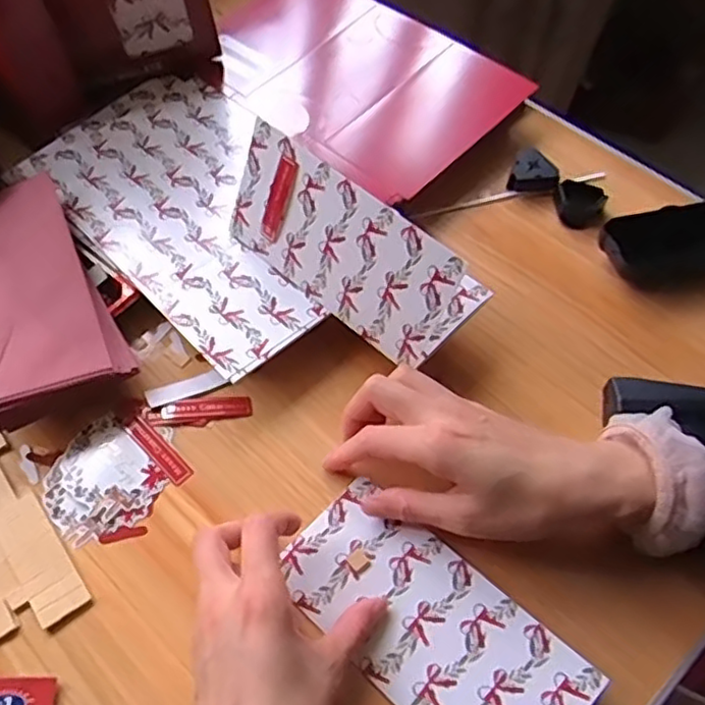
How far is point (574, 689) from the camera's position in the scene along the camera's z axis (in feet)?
1.139

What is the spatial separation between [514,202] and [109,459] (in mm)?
369

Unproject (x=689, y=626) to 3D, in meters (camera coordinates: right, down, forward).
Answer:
(0.189, 0.154, 0.386)

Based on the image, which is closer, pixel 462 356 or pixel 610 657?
pixel 610 657

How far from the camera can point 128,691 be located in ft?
1.129

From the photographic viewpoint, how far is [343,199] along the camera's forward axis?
42.4 centimetres

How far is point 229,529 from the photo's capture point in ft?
1.197

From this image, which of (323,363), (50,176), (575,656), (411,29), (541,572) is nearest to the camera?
(575,656)

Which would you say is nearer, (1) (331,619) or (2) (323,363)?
(1) (331,619)

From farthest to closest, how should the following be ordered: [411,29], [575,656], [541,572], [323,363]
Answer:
[411,29], [323,363], [541,572], [575,656]

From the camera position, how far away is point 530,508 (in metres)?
0.357

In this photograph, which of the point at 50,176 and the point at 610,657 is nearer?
the point at 610,657

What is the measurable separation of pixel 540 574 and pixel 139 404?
0.895 feet

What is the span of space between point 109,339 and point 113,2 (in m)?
0.288

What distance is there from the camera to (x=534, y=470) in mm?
357

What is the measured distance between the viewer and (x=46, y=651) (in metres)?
0.352

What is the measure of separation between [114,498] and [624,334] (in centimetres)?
36.6

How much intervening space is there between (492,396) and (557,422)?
0.044 m

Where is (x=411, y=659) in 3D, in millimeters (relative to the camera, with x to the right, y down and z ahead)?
(32, 168, 360)

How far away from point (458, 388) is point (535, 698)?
0.196 metres

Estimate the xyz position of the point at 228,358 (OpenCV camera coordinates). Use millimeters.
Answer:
(-81, 4, 435)

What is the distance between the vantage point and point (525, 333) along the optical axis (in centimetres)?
49.5

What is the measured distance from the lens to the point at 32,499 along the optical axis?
1.314 feet
